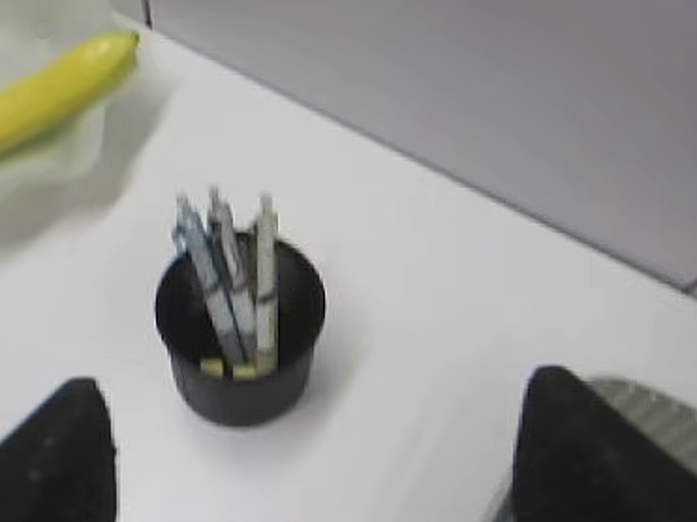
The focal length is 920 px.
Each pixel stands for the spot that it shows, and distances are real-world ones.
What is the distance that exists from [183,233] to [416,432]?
185mm

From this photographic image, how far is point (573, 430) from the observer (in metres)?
0.101

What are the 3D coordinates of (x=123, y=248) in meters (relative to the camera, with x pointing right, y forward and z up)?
(-0.136, 0.555, 0.007)

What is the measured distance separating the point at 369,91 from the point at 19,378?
0.265 metres

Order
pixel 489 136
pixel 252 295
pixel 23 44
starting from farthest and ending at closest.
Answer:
pixel 23 44
pixel 489 136
pixel 252 295

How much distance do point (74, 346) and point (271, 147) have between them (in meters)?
0.177

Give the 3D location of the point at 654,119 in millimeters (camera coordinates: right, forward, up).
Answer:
(153, 466, 71)

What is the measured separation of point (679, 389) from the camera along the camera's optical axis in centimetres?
55.4

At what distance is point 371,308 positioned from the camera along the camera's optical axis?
0.556m

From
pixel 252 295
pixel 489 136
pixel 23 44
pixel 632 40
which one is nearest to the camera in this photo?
pixel 632 40

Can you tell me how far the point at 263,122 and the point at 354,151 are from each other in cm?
6.2

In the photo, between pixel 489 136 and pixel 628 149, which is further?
pixel 489 136

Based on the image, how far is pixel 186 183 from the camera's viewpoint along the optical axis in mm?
580

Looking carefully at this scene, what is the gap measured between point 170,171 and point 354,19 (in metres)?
0.155

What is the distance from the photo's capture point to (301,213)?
1.900 ft

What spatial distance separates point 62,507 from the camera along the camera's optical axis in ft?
0.321

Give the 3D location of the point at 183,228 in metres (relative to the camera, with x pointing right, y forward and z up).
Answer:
(-0.078, 0.434, 0.016)

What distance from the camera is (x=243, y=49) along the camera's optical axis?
59.5 cm

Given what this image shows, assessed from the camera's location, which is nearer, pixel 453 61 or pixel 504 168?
pixel 453 61

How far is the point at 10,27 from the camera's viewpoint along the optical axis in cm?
60.5

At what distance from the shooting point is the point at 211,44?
0.610m

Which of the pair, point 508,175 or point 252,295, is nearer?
point 252,295

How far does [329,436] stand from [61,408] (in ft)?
1.391
